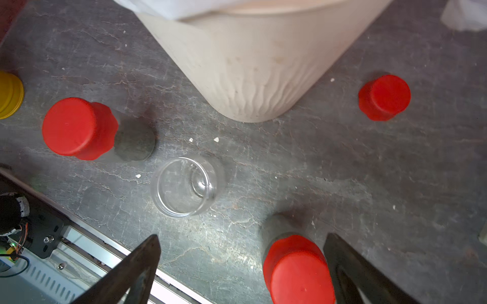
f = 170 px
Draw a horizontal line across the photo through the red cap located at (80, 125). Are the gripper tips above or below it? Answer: Below
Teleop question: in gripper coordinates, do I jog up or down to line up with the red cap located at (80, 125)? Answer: Up
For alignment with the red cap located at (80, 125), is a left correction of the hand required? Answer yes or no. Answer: Yes
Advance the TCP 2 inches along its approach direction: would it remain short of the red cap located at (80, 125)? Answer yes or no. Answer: Yes
